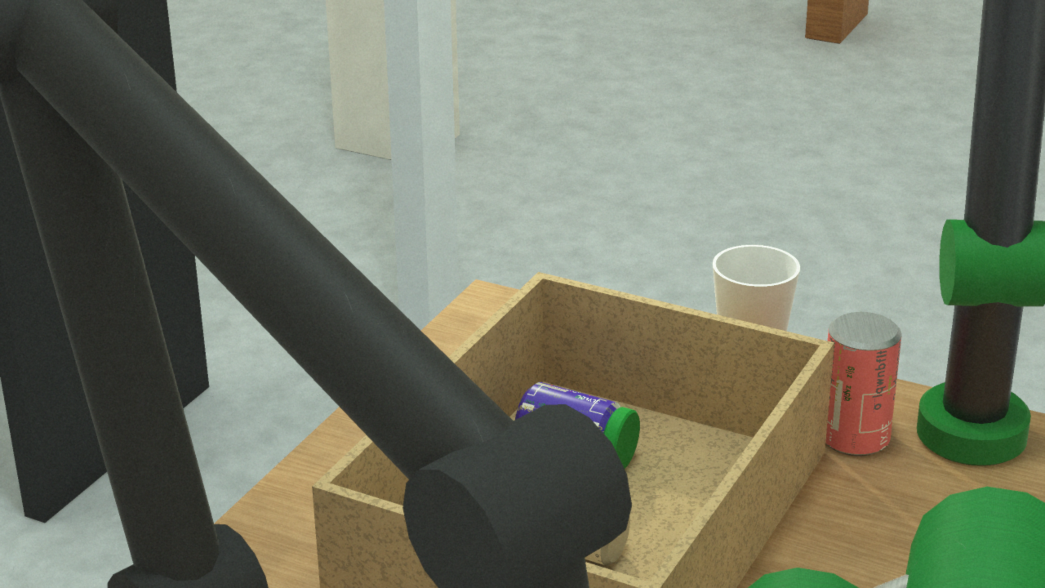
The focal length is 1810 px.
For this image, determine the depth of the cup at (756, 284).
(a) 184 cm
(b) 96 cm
a
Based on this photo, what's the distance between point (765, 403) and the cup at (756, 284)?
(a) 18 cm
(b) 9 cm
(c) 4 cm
a
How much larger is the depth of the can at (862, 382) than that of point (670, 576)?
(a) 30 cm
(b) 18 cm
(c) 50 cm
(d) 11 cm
a
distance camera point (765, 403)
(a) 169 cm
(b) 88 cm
a
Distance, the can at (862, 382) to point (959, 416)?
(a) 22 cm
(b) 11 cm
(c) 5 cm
b
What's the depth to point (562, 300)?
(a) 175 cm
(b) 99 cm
a
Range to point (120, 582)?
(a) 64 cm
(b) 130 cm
b
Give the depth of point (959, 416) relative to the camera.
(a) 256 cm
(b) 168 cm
b
